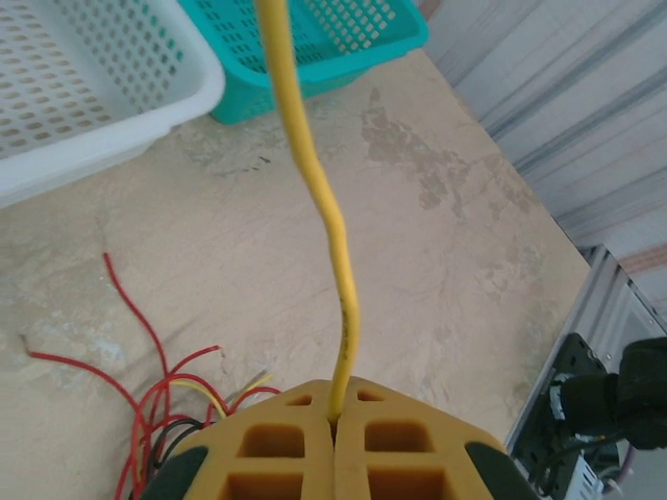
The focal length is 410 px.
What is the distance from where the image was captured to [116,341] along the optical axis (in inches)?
11.10

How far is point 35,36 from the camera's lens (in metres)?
0.328

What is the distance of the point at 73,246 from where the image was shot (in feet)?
0.955

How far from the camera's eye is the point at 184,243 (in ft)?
1.086

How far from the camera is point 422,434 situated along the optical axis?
0.069m

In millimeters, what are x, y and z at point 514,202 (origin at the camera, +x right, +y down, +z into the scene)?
(265, -64, 579)

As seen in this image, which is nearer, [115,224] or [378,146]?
[115,224]

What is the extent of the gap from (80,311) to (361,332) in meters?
0.228

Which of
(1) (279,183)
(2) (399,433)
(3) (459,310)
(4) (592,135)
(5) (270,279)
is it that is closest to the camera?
(2) (399,433)

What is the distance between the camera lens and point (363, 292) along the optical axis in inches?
15.63

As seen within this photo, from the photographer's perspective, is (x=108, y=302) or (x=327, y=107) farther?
(x=327, y=107)

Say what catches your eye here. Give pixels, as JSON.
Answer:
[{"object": "yellow cable", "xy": [313, 176]}]

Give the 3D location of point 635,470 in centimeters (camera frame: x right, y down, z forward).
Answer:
(37.6, 27.4, 49.4)

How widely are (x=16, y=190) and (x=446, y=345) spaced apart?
379 millimetres

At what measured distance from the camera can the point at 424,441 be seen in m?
0.068

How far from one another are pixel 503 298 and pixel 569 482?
0.666 feet

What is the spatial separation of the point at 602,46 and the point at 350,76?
0.359 m

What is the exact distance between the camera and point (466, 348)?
0.433 meters
